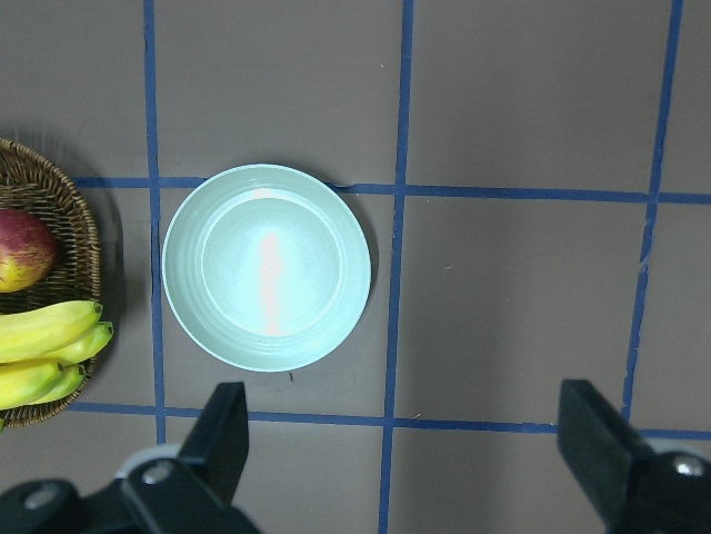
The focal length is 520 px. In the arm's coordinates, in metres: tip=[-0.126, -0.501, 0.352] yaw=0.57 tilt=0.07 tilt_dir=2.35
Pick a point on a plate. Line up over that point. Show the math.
Plate: pixel (264, 267)
Spot straight below the gripper: (390, 255)
Error right in the image ≈ -0.123 m
Error up in the image ≈ -0.010 m
Image right, in the arm's axes = (cos(yaw), sin(yaw)) = (cos(0.57), sin(0.57)) = (0.842, 0.540)
Image up, in the arm's axes = (-sin(yaw), cos(yaw)) = (-0.540, 0.842)
Move = error right * image right + error up * image up = -0.123 * (0.842, 0.540) + (-0.010) * (-0.540, 0.842) = (-0.098, -0.075) m
New position = tip + move = (-0.126, -0.501) + (-0.098, -0.075) = (-0.224, -0.576) m
Length of the move = sqrt((-0.098)^2 + (-0.075)^2) = 0.123 m
Lined up to begin with (within 0.02 m)? 0.123 >= 0.02, so no
